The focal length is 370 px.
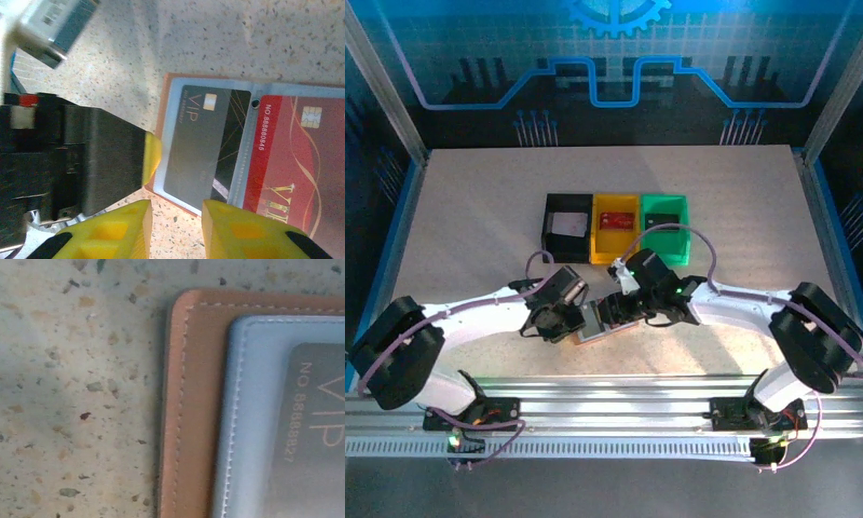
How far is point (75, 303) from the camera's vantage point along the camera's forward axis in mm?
76

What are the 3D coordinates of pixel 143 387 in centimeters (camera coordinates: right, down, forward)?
(-0.7, 0.0, 8.5)

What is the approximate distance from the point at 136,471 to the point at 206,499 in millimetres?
19

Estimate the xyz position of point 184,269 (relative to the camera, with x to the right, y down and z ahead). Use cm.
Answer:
(0.2, -2.5, 7.9)

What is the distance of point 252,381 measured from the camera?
3.22 inches

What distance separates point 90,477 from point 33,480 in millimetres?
13

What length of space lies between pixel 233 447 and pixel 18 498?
52 millimetres

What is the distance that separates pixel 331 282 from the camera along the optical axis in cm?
8.8

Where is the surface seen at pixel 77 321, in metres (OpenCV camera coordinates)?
(-0.019, -0.013, 0.077)

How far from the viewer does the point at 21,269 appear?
0.07m

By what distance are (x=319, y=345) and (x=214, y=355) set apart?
0.082 ft

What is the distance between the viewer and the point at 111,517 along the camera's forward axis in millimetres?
93

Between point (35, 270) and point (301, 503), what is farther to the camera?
point (301, 503)

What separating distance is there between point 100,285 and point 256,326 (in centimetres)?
3.3

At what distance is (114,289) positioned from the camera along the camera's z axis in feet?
0.25

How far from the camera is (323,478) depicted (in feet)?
0.31

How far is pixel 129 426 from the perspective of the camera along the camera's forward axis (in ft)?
0.28

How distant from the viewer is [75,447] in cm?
8.5
